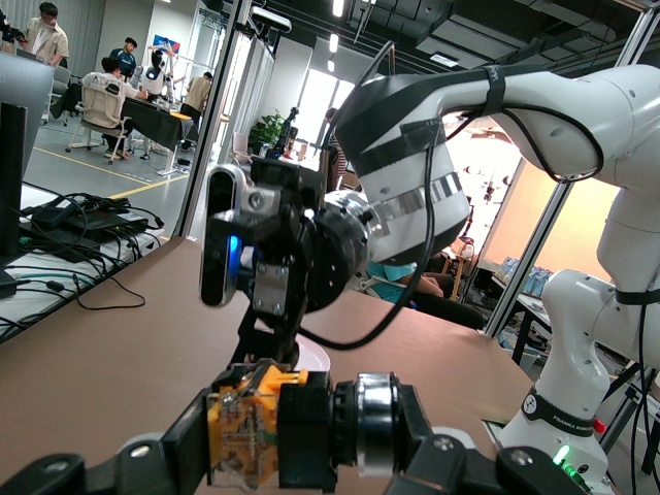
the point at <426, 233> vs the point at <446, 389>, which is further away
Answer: the point at <446, 389>
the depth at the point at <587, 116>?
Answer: 0.448 metres
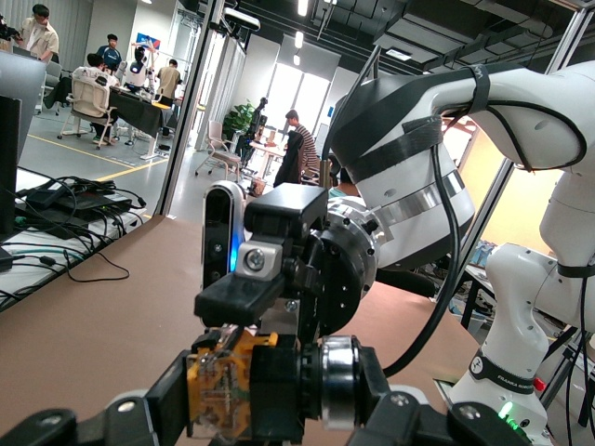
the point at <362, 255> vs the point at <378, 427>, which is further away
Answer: the point at <362, 255>
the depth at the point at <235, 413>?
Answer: 0.128 metres
